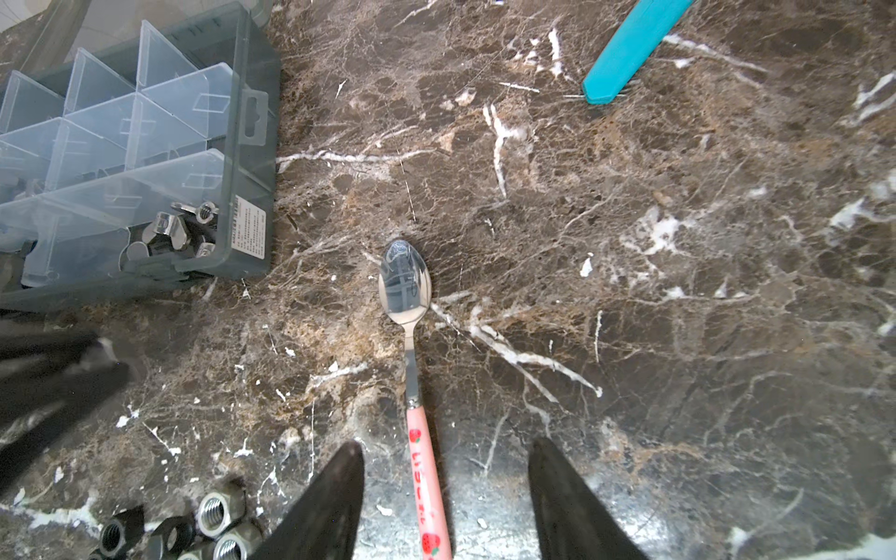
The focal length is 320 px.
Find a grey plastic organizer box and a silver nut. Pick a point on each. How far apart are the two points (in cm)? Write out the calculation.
Grey plastic organizer box: at (144, 127), depth ~ 22.8 cm
Silver nut: at (222, 506), depth ~ 20.5 cm
Difference across the image ~ 25.2 cm
Depth difference = 22.8 - 20.5 = 2.3 cm
Straight-line distance = sqrt(difference across the image**2 + depth difference**2) = sqrt(25.2**2 + 2.3**2) = 25.3 cm
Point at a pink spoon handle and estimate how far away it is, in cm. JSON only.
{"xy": [427, 493], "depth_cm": 16.9}
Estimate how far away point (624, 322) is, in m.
0.181
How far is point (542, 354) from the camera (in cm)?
18.6
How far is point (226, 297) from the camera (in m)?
0.243
